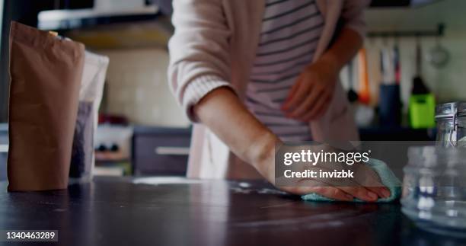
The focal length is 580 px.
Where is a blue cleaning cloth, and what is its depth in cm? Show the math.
Position in the image: (384, 179)
Endpoints: (302, 199), (397, 178)
Span in pixels = √((397 - 302)² + (199 - 178)²) = 97 px
Real span ≈ 14.7 cm
Depth = focal length · real span / span in pixels = 580 · 14.7 / 97 = 87.9 cm
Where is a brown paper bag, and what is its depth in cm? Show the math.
Position in the image: (41, 107)
Endpoints: (38, 190), (44, 31)
Span in pixels = √((44 - 38)² + (190 - 31)²) = 159 px
Real span ≈ 26.5 cm
Depth = focal length · real span / span in pixels = 580 · 26.5 / 159 = 96.7 cm
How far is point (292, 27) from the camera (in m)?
1.337
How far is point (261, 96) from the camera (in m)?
1.365
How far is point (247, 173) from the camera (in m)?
1.372
